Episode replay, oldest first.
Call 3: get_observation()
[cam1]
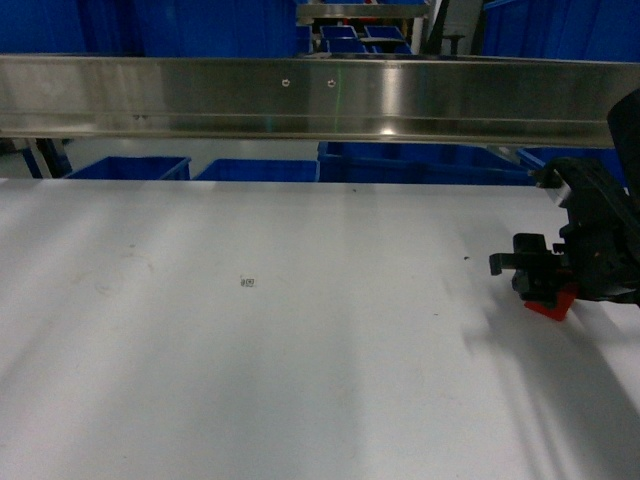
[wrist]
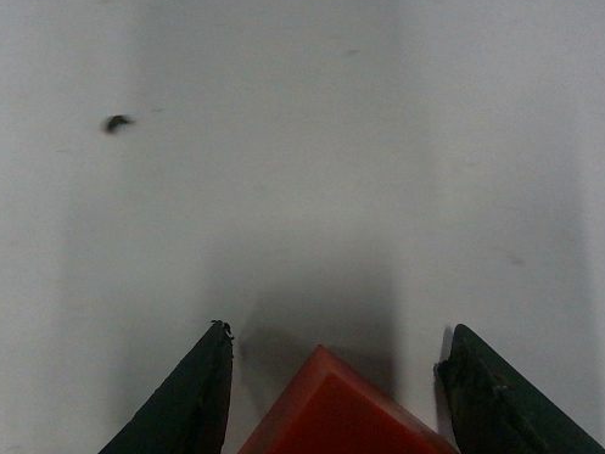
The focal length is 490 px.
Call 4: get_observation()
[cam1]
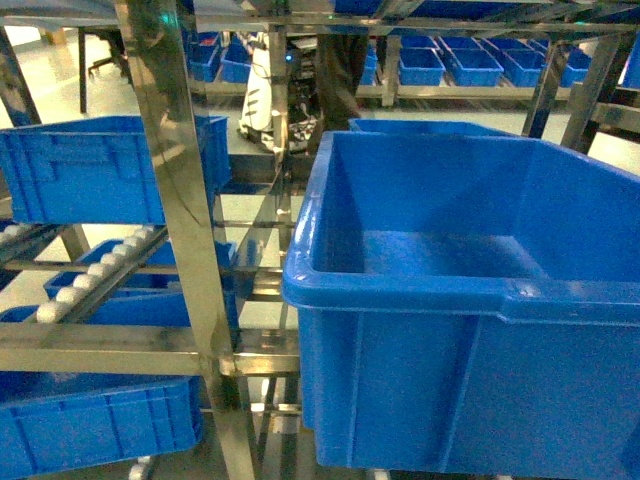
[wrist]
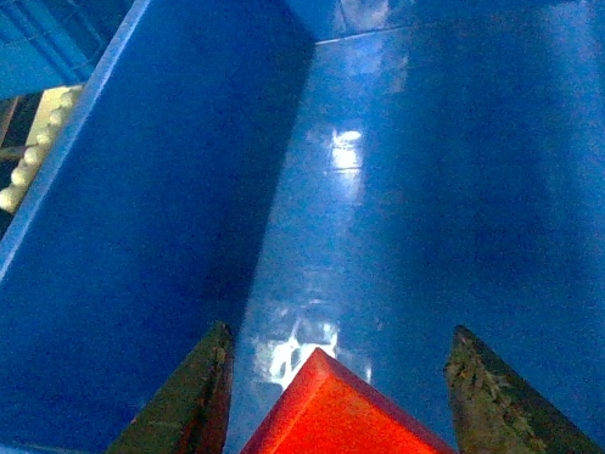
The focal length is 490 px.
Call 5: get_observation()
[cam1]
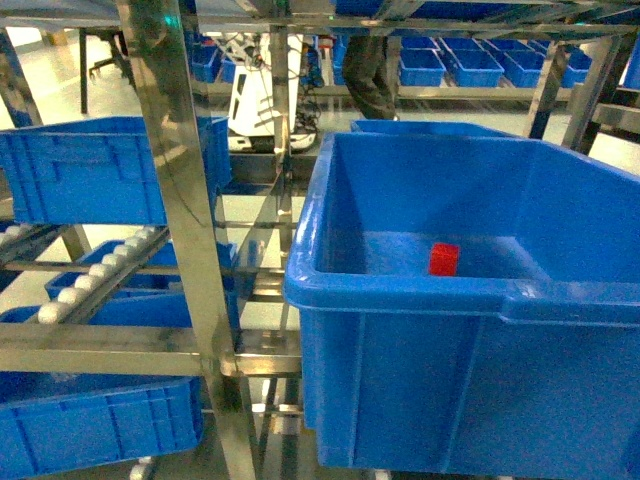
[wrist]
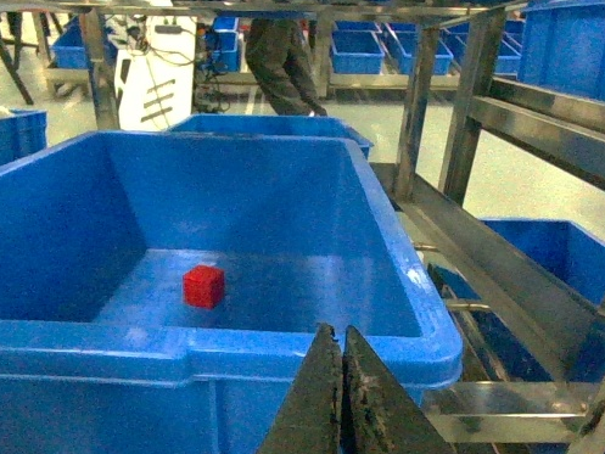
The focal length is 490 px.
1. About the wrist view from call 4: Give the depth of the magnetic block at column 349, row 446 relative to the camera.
7.2 cm
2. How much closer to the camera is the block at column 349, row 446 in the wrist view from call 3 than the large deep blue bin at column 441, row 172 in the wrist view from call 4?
33.1 cm
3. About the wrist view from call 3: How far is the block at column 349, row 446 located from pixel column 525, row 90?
8.8 cm
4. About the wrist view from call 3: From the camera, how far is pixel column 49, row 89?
11.7 cm
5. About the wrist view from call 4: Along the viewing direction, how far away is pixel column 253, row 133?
48.1 cm
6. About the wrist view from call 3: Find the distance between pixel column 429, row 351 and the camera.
10.5 cm
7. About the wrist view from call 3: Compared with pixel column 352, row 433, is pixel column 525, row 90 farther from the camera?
Yep
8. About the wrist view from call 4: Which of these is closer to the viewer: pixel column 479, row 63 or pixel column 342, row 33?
Pixel column 479, row 63
